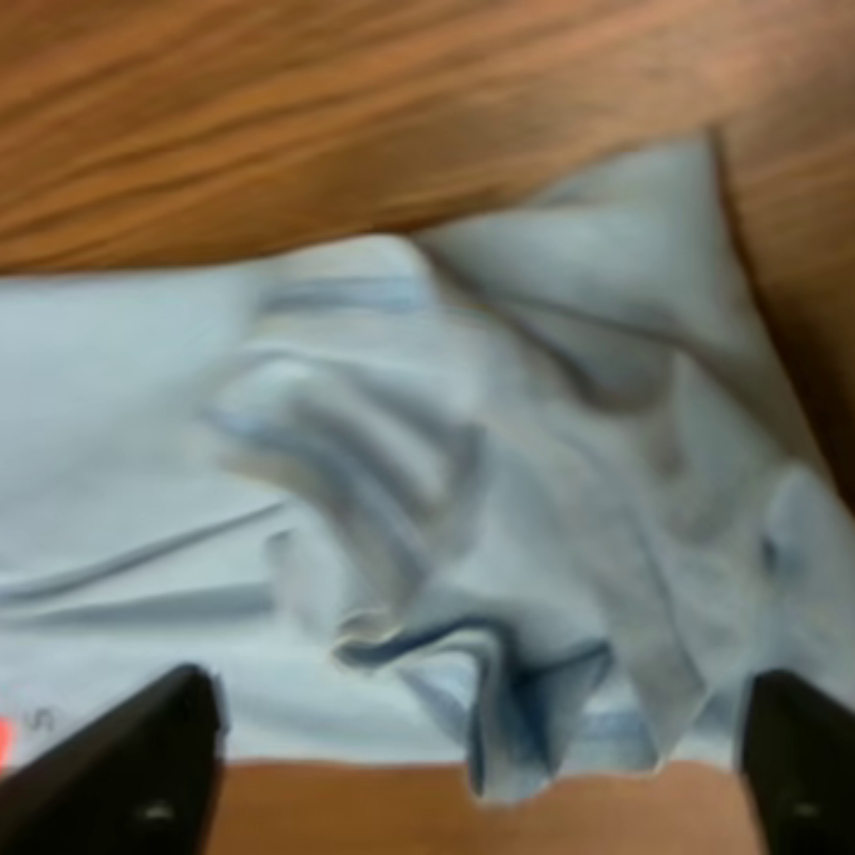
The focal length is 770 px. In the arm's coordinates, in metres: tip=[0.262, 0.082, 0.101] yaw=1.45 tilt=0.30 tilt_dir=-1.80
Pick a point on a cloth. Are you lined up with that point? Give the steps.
Cloth: pixel (404, 476)
Going straight down, the gripper lands at: (598, 438)
Gap right in the image ≈ -0.046 m
Gap up in the image ≈ -0.016 m
Image right, in the arm's axes = (cos(yaw), sin(yaw)) = (cos(1.45), sin(1.45)) = (0.121, 0.993)
Image up, in the arm's axes = (-sin(yaw), cos(yaw)) = (-0.993, 0.121)
Move = gap right × image right + gap up × image up = -0.046 × (0.121, 0.993) + (-0.016) × (-0.993, 0.121) = (0.010, -0.048) m
Target = tip + move = (0.262, 0.082) + (0.010, -0.048) = (0.272, 0.034) m
Distance to move = √(0.010² + (-0.048)²) = 0.049 m
Lined up (within 0.02 m)? 0.049 ≥ 0.02, so no
